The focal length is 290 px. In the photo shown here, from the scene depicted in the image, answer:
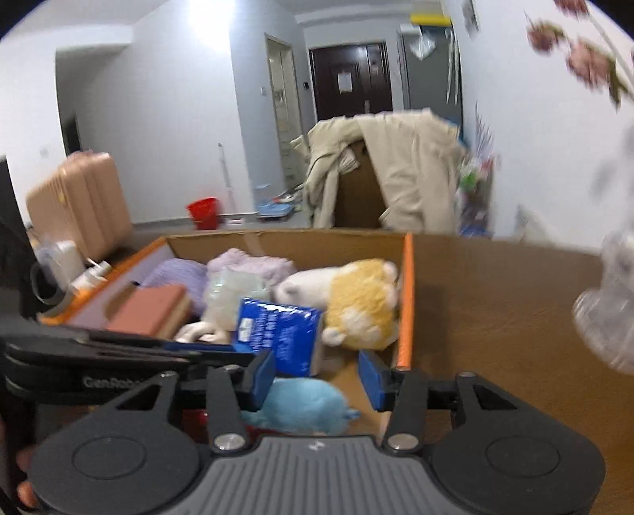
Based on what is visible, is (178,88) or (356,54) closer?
(178,88)

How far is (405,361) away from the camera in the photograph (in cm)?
14.7

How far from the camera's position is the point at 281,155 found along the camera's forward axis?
3.199 meters

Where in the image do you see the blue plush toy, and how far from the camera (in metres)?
[301,404], 0.119 metres

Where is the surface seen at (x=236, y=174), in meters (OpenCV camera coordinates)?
(-0.789, -1.075, 2.616)

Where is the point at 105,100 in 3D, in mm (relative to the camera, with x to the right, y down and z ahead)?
(-2686, -2353, 2406)

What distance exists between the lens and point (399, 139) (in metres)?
0.823

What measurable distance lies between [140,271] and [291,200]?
2.837m

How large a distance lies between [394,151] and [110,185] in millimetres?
802

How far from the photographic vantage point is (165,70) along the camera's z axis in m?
2.106

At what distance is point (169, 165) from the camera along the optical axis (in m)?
2.725

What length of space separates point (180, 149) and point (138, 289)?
2943 mm

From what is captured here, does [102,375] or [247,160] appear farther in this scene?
[247,160]

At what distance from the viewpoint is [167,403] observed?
67mm

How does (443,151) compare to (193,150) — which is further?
(193,150)

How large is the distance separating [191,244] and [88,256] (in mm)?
333

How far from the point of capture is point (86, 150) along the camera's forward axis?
2.893 meters

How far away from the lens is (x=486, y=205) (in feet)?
5.300
